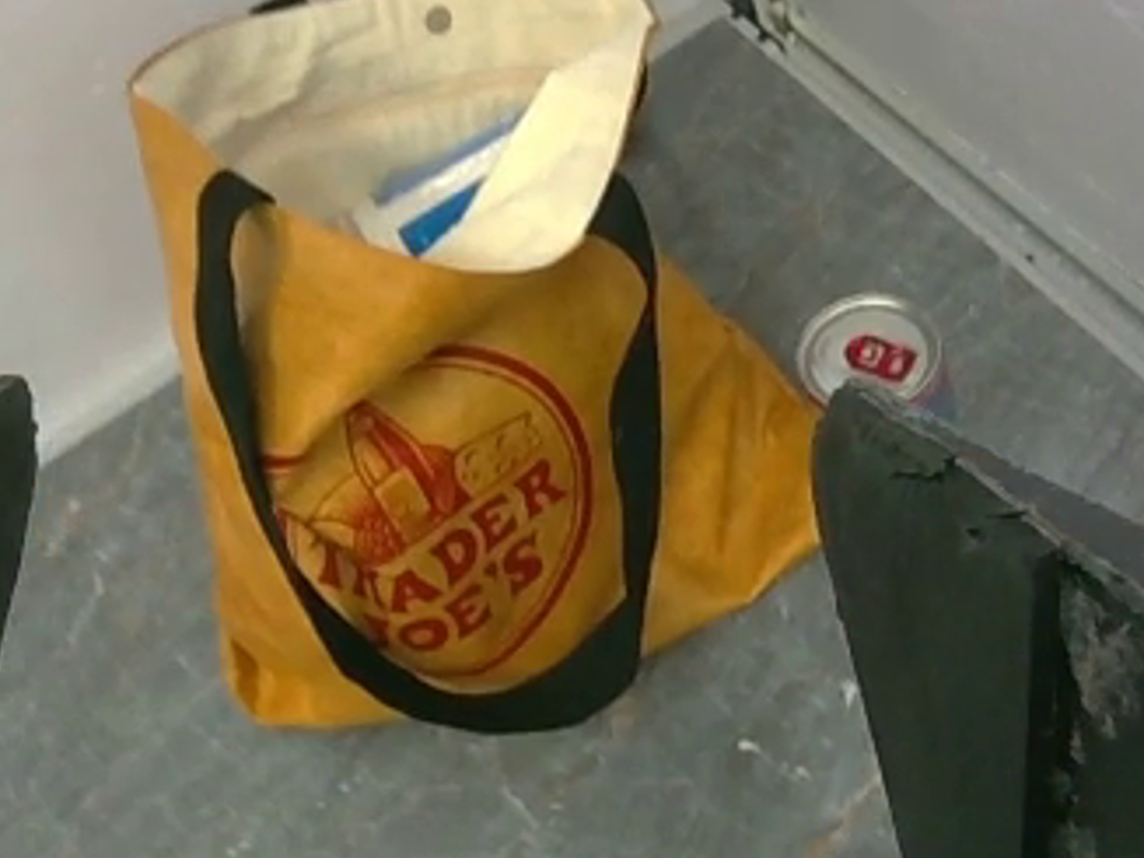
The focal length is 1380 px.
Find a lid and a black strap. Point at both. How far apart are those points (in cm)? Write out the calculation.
Lid: at (869, 337), depth ~ 50.6 cm
Black strap: at (596, 670), depth ~ 55.4 cm
Gap in the image plane ~ 16.7 cm
Depth gap = 55.4 - 50.6 = 4.8 cm
Total distance = sqrt(gap in the image plane**2 + depth gap**2) = sqrt(16.7**2 + 4.8**2) = 17.4 cm
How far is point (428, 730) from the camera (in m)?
0.628
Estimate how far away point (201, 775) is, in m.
0.660
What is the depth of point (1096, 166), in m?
0.617
